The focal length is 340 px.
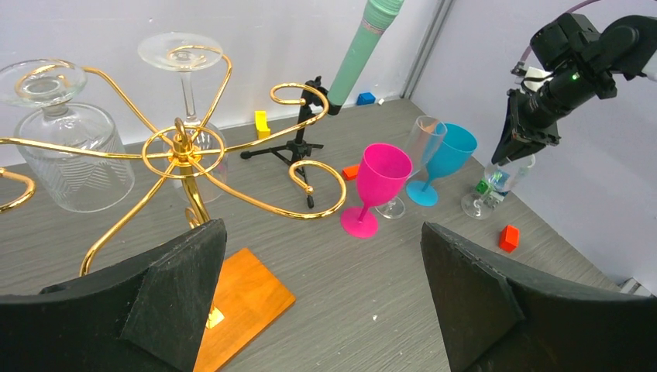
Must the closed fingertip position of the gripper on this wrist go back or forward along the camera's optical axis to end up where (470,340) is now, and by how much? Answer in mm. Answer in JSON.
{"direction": "back", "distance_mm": 51}

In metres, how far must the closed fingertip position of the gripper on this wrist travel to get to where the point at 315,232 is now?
0.47

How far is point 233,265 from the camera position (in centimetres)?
51.3

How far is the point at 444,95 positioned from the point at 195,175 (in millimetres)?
870

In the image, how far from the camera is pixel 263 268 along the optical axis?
0.52 metres

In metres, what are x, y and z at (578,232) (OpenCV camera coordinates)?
(0.571, 0.105, 0.757)

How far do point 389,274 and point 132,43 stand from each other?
594 mm

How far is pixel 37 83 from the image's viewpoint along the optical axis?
0.769 feet

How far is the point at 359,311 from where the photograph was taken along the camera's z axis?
528 mm

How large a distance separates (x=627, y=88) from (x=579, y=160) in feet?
0.53

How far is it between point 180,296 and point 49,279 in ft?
1.66

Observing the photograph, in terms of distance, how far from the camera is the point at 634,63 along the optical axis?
0.39 meters

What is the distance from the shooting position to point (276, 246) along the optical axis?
22.68 inches

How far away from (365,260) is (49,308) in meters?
0.56

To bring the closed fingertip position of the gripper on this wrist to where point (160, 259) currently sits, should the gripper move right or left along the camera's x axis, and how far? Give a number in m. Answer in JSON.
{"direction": "left", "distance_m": 0.045}

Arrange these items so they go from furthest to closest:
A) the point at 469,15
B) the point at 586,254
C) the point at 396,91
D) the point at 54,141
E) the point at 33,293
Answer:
the point at 396,91, the point at 469,15, the point at 586,254, the point at 33,293, the point at 54,141

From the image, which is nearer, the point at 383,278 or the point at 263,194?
the point at 383,278

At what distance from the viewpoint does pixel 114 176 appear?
29.1 centimetres

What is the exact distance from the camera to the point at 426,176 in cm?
79.4

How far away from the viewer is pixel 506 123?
1.932 ft

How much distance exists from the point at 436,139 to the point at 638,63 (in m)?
0.25

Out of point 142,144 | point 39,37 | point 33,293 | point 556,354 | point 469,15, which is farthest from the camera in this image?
point 469,15

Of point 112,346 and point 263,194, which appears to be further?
point 263,194

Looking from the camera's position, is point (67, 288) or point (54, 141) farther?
point (54, 141)

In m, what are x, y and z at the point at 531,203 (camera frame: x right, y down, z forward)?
(0.507, 0.041, 0.828)

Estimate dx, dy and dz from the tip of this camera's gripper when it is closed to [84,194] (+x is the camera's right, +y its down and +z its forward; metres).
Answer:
(-0.204, -0.012, 0.131)

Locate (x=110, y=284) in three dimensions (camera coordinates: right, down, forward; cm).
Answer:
(-5.1, 2.3, 7.7)
